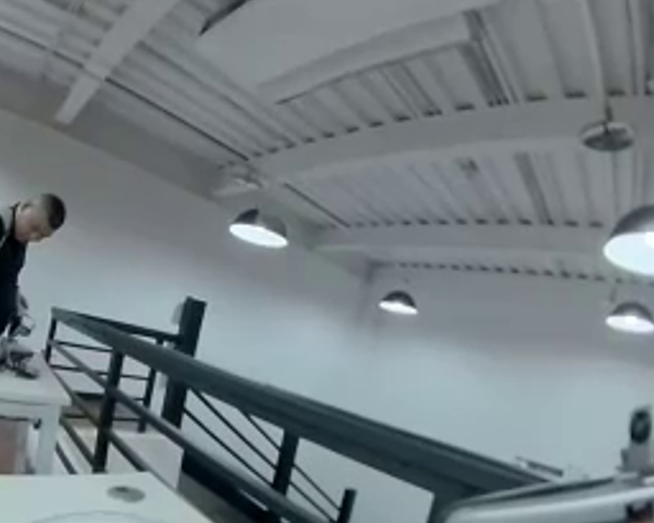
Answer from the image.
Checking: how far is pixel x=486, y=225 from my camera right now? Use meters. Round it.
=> 4.16 meters from the camera.
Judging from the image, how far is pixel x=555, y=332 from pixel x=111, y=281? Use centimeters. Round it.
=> They're about 505 centimeters apart.
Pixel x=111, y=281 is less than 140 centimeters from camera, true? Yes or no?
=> No.
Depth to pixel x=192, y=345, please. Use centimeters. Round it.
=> Its depth is about 293 centimeters.
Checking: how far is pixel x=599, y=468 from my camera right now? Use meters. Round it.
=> Somewhere near 3.44 meters.
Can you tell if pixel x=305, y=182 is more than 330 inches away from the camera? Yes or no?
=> No.
